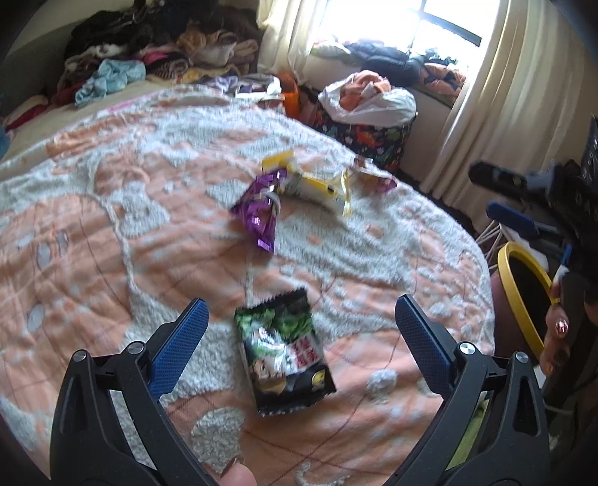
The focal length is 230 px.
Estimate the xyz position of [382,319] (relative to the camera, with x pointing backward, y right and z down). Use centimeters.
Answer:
(-17.5, 7.0, 6.8)

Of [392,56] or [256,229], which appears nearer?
[256,229]

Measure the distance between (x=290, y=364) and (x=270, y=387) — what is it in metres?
0.018

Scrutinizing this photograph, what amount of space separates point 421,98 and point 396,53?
1.167 ft

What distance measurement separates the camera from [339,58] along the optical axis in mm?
1204

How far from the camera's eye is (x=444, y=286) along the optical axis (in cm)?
21.6

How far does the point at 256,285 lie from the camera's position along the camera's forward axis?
0.164 metres

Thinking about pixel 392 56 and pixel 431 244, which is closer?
pixel 431 244

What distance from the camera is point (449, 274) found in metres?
0.230

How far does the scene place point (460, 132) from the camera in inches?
35.25

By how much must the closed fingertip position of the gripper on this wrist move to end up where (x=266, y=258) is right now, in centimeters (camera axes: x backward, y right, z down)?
(-5.1, -2.5, -1.8)

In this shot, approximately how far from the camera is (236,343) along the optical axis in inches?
5.24

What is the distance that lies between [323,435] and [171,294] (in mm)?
139

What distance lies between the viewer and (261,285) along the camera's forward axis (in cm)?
16.5

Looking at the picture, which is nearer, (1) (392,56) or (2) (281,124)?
(2) (281,124)

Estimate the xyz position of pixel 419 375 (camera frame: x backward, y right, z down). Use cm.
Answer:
(-13.7, 9.4, 10.6)

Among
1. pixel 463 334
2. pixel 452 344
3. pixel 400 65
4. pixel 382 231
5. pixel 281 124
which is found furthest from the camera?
pixel 400 65

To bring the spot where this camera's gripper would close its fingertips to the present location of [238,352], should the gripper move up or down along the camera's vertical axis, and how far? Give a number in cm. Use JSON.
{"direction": "down", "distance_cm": 3.7}

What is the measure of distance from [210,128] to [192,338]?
0.353m

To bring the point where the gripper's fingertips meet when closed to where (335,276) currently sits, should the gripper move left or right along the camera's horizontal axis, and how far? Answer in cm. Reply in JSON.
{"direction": "right", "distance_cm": 3.2}

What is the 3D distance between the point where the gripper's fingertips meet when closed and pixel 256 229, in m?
0.072

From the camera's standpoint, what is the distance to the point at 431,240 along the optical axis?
27.0 cm

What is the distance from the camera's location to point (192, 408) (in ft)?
0.311

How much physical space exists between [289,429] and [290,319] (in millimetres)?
71

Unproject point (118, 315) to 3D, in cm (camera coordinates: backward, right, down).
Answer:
(-12.1, -13.0, 5.6)

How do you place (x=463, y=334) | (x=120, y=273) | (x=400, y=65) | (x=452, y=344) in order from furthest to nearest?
1. (x=400, y=65)
2. (x=463, y=334)
3. (x=120, y=273)
4. (x=452, y=344)

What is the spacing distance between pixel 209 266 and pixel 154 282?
1.79 inches
